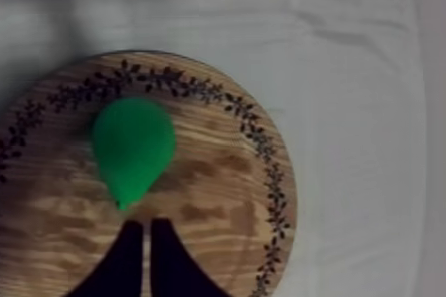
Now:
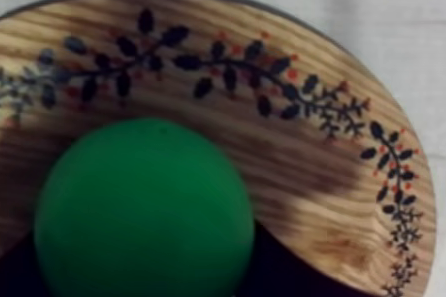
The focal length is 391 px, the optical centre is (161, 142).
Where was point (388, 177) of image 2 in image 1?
[243, 119]
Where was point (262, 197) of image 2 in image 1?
[182, 135]
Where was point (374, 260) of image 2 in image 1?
[252, 166]
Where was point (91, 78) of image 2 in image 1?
[105, 88]
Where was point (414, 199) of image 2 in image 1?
[263, 129]
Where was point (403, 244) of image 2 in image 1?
[266, 156]
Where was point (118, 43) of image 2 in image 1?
[115, 73]
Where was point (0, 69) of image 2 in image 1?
[67, 87]
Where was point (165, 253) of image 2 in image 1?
[146, 129]
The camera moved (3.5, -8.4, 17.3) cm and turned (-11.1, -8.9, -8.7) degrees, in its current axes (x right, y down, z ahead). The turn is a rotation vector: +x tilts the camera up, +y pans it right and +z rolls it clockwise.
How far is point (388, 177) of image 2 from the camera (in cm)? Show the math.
Match in image 1: (243, 119)
Lens distortion: too large to triangulate
Estimated depth ~ 14.3 cm
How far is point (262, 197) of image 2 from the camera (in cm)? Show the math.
Match in image 1: (182, 135)
Lens distortion: small
With the camera's turn undone = (182, 135) rotated by (11.1, 8.9, 8.7) degrees = (252, 65)
Disparity in y = 65 - 197 = -132 px
Pixels from centre = 65 - 142 = -77 px
Depth = (focal length * move down - pixels from centre * move ahead) / disparity = (391 * (-8.4) - (-77) * 17.3) / (-132) = (-3284.4 - (-1332.1)) / (-132) = -1952.3 / (-132) = 14.8 cm
